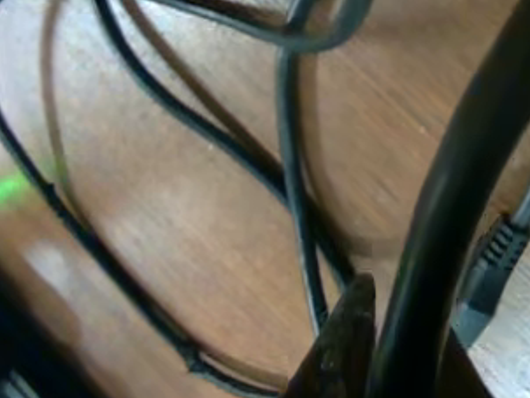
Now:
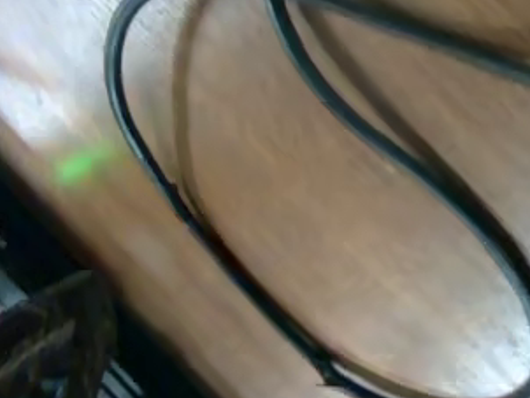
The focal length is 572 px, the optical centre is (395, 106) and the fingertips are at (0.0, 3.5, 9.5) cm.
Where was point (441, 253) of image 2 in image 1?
[260, 224]
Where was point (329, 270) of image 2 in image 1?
[183, 257]
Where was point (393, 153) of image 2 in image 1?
[208, 129]
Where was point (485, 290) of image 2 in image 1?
[296, 255]
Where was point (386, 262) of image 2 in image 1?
[223, 240]
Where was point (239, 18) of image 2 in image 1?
[83, 20]
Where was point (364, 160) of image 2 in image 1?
[189, 141]
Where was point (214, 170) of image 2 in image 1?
[85, 171]
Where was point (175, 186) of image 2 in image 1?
[52, 187]
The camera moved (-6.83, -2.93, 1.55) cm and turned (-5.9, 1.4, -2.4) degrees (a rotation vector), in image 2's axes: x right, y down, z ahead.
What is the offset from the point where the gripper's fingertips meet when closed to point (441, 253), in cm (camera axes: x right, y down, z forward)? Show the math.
Same point in image 1: (260, 224)
Lens distortion: small
Corrected for the turn = (260, 224) rotated by (5.9, -1.4, 2.4) degrees = (244, 158)
Disparity in x = 244 - 441 = -197 px
Pixels from centre = 244 - 395 = -151 px
Depth = (focal length × move right - pixels from centre × move ahead) / disparity = (572 × (-6.83) - (-151) × 1.55) / (-197) = (-3906.76 - (-234.05)) / (-197) = -3672.71 / (-197) = 18.6 cm
Right of the camera = (x - centre x) × depth / focal length = (441 - 395) × 18.6 / 572 = 1.5 cm
Down from the camera = (y - centre y) × depth / focal length = (253 - 106) × 18.6 / 572 = 4.8 cm
Offset = (right, down, depth) - fingertips = (1.5, 4.8, 18.6) - (0.0, 3.5, 9.5) = (1.5, 1.3, 9.1) cm
Is that point where the fingertips would close? no
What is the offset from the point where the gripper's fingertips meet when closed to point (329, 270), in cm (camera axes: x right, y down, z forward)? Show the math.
Same point in image 1: (183, 257)
Lens distortion: small
Corrected for the turn = (183, 257) rotated by (5.9, -1.4, 2.4) degrees = (167, 187)
Disparity in x = 167 - 329 = -162 px
Pixels from centre = 167 - 395 = -228 px
Depth = (focal length × move right - pixels from centre × move ahead) / disparity = (572 × (-6.83) - (-228) × 1.55) / (-162) = (-3906.76 - (-353.4)) / (-162) = -3553.36 / (-162) = 21.9 cm
Right of the camera = (x - centre x) × depth / focal length = (329 - 395) × 21.9 / 572 = -2.5 cm
Down from the camera = (y - centre y) × depth / focal length = (270 - 106) × 21.9 / 572 = 6.3 cm
Offset = (right, down, depth) - fingertips = (-2.5, 6.3, 21.9) - (0.0, 3.5, 9.5) = (-2.5, 2.8, 12.4) cm
Is that point where the fingertips would close? no
